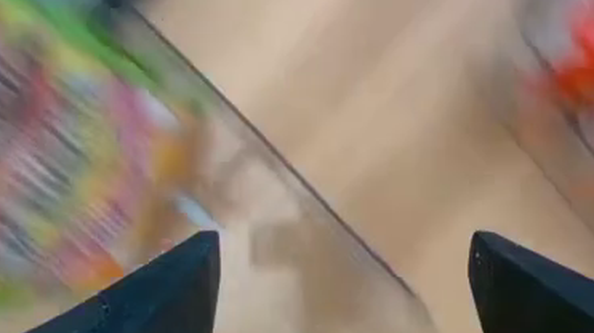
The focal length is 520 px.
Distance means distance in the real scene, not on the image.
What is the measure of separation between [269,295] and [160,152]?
0.369ft

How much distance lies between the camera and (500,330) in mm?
92

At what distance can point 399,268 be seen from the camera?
31.5cm

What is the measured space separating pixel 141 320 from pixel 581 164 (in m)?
0.316

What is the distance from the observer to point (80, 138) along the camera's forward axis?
1.084 ft

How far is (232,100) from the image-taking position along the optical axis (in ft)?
1.087

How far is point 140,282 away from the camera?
0.260 ft

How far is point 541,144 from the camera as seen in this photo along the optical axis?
1.043 feet

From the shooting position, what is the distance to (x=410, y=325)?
0.311 metres

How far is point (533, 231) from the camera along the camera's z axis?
1.028ft

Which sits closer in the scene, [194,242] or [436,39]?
[194,242]

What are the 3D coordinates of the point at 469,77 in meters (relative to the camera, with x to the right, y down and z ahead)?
(0.108, -0.056, 0.324)

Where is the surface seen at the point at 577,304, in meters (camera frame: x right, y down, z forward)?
(0.039, 0.019, 0.072)

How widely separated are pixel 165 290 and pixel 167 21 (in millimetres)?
293

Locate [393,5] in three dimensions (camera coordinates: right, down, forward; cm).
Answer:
(6.2, -10.3, 33.1)

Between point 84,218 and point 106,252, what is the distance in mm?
26

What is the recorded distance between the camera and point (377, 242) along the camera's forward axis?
0.318 m

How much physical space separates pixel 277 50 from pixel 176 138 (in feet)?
0.281

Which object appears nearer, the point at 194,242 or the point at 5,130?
the point at 194,242

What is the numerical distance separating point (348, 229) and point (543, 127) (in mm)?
136

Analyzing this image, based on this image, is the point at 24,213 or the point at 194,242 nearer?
the point at 194,242
